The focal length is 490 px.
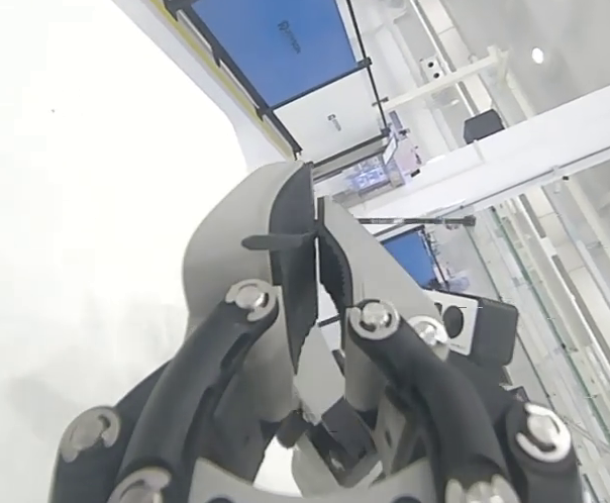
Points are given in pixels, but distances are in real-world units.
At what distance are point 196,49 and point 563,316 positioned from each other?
15.059 feet

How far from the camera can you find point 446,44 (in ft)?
15.892

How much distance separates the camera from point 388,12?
4785 millimetres

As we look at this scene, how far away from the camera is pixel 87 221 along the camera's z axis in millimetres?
327

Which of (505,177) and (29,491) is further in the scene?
(505,177)

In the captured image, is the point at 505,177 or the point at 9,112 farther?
the point at 505,177

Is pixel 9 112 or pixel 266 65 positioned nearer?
pixel 9 112

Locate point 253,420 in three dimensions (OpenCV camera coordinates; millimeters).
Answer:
(-11, 35, 101)

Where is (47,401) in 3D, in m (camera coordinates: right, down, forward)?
(-0.133, 0.077, 0.249)

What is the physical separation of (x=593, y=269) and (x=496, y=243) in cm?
98.0

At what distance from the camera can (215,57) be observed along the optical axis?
2761 mm

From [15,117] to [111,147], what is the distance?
102 millimetres

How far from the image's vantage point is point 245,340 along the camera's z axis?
0.298 ft

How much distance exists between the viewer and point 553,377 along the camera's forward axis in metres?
5.142

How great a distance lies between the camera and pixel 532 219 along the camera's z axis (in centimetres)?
503.3

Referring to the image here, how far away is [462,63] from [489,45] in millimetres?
328

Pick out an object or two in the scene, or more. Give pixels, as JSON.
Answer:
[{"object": "tie", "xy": [420, 220]}]

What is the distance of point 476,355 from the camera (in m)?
0.240
